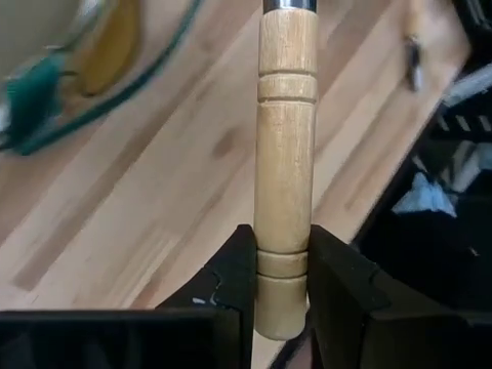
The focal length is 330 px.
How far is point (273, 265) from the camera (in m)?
0.09
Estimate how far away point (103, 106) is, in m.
0.29
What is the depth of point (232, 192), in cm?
37.5
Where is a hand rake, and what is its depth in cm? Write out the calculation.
Pixel: (286, 154)
Edge pixels: (255, 169), (312, 171)
Size in pixels = sqrt((312 - 255)**2 + (171 - 169)**2) = 57 px
True size ~ 1.6 cm
Depth = focal length * true size / size in pixels = 330 * 1.6 / 57 = 9.3 cm
